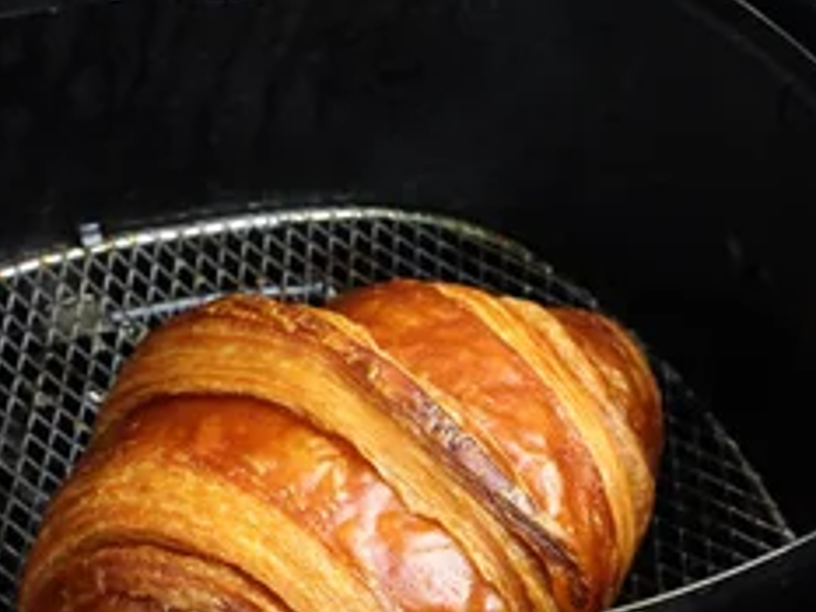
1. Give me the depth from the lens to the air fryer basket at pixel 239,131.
Maybe 55.2 cm.
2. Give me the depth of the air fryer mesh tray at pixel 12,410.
Maybe 53.1 cm.
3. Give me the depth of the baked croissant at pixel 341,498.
Maybe 45.9 cm.
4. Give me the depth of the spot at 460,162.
Maybe 55.9 cm.
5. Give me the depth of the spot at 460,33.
Maybe 53.9 cm.
